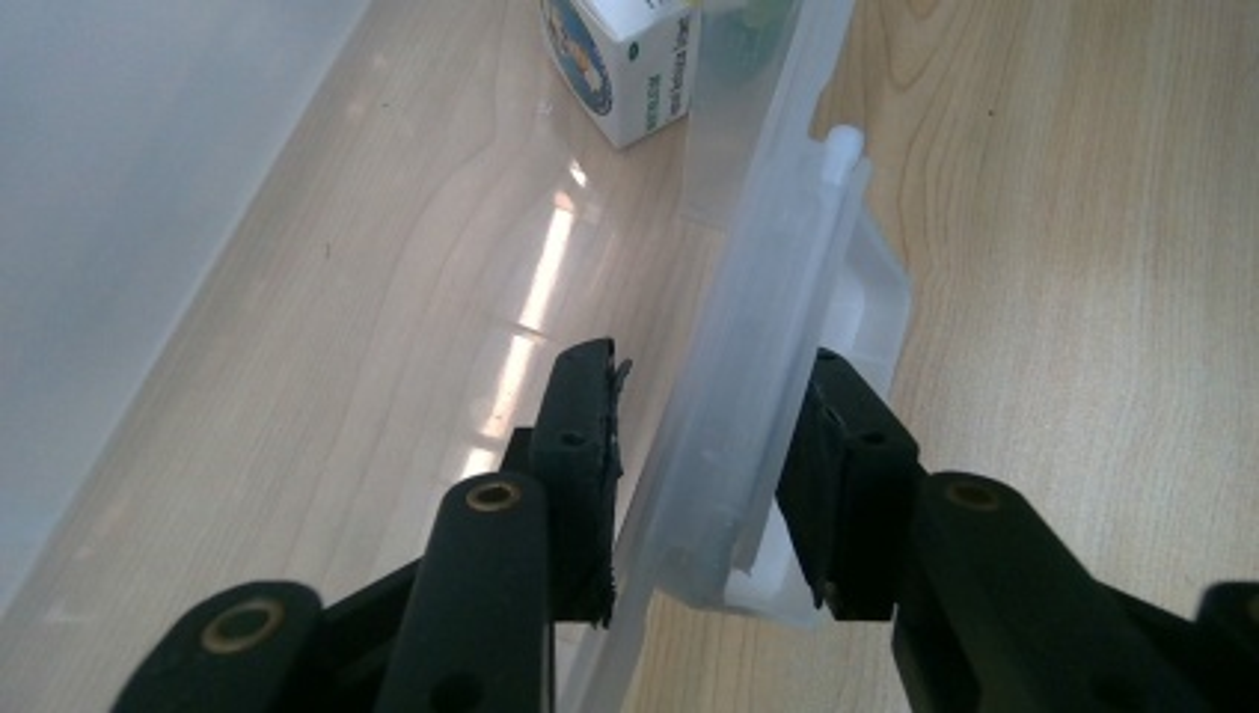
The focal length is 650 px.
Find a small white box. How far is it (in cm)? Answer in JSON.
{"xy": [622, 43], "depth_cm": 14.9}
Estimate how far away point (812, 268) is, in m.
0.068
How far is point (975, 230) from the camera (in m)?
0.185
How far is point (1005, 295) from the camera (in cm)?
18.0
